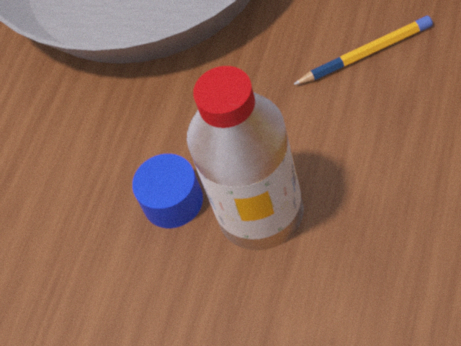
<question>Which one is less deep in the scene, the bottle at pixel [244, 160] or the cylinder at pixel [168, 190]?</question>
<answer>The bottle</answer>
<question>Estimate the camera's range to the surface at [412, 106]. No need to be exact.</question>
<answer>593 millimetres</answer>
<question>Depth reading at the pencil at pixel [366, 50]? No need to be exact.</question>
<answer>615 millimetres</answer>
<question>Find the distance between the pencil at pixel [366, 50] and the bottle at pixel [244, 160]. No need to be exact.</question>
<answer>176 millimetres</answer>
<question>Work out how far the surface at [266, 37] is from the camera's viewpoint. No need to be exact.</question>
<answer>645 millimetres</answer>
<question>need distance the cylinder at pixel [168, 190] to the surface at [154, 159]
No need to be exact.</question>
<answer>26 millimetres</answer>
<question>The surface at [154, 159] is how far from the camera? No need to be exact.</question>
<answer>576 millimetres</answer>
